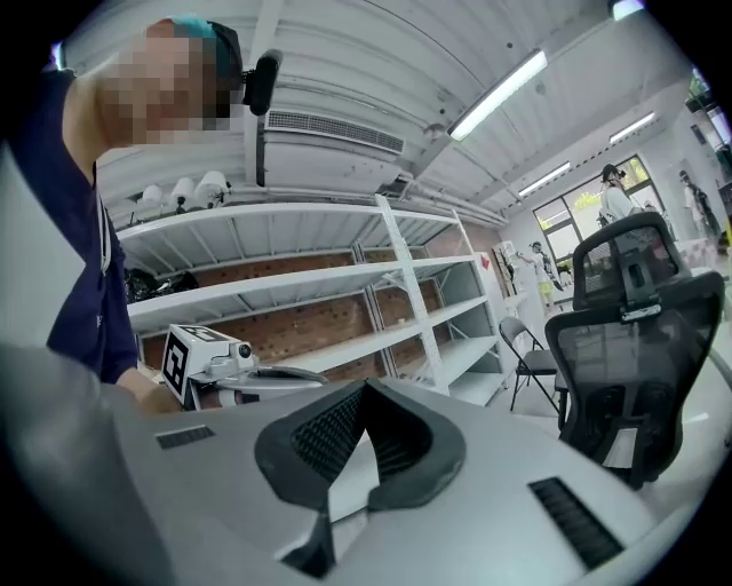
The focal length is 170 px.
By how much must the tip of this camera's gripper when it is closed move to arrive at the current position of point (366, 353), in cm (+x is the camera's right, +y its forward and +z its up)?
(0.3, 72.2, -24.4)

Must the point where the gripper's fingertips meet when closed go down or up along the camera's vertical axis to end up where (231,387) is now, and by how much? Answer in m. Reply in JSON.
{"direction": "down", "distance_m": 0.033}

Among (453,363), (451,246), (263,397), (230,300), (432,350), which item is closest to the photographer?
(263,397)

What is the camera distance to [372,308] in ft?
5.06

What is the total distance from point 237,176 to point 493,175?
383.1 centimetres

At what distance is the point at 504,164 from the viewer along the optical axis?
204.2cm

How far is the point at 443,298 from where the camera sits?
1.99m

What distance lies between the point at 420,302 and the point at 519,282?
3.79m

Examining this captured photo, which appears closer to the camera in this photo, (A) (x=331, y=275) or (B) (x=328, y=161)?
(A) (x=331, y=275)

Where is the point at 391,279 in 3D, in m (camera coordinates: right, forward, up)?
(0.176, 1.238, 0.097)

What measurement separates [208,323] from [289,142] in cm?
149.7

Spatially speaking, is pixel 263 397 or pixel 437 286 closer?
pixel 263 397

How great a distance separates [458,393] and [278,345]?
64.57 inches

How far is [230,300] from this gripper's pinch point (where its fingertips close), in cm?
99.7

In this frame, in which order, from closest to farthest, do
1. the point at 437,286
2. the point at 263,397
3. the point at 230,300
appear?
the point at 263,397 → the point at 230,300 → the point at 437,286

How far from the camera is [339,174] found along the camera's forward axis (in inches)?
57.95

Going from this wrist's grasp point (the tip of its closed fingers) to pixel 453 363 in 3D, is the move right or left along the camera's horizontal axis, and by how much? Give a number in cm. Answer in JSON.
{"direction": "right", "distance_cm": 69.4}

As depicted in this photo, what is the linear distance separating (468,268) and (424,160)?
1.39 metres

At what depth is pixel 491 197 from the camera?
2.69 metres

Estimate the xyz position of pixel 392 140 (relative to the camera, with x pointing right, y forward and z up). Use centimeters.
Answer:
(23.6, 128.7, 142.1)

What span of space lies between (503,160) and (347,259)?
120.10 inches

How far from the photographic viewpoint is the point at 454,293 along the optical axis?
187.0cm

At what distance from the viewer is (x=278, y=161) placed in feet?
3.68

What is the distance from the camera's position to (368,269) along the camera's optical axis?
0.96 m

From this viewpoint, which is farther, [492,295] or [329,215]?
[492,295]

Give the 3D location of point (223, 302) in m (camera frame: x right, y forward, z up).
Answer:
(-0.786, 0.785, -0.052)

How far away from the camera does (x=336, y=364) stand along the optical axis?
0.75m
